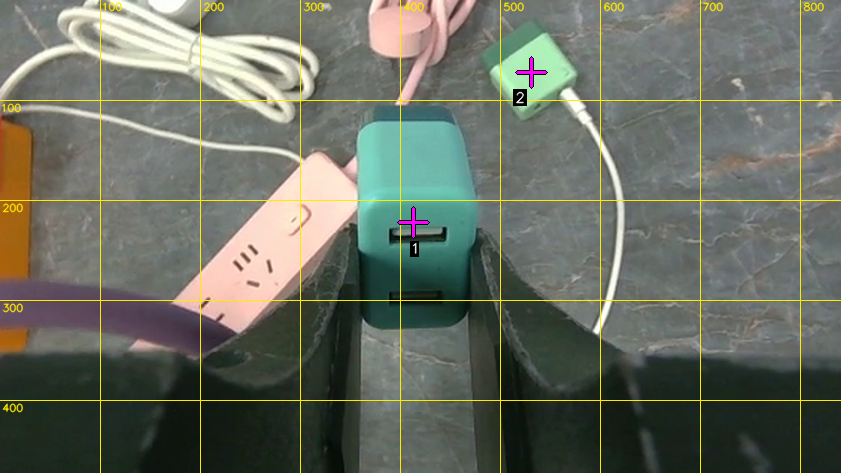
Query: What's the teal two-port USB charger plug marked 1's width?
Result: Roughly 0.026 m
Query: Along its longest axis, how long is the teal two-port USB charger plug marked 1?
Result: Roughly 0.055 m
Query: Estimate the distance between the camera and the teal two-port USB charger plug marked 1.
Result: Roughly 0.125 m
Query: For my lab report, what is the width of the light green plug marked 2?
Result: Roughly 0.043 m
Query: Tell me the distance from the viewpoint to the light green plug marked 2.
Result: Roughly 0.338 m
